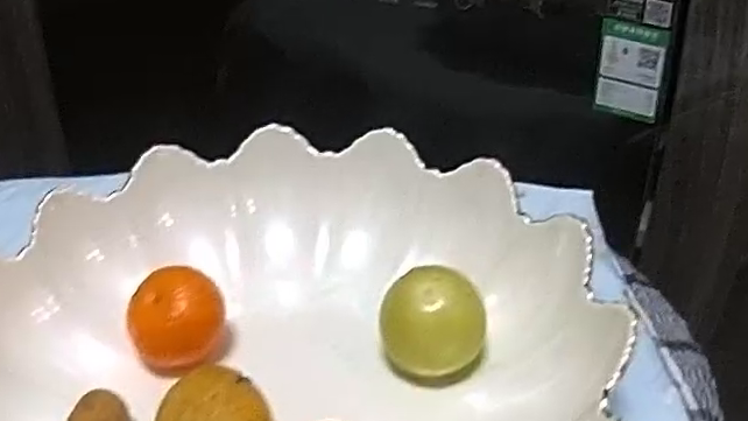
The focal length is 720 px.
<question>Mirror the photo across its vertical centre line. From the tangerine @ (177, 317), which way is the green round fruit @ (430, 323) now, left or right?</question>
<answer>Left</answer>
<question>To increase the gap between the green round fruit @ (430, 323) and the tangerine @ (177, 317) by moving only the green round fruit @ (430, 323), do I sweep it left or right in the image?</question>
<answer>Right</answer>
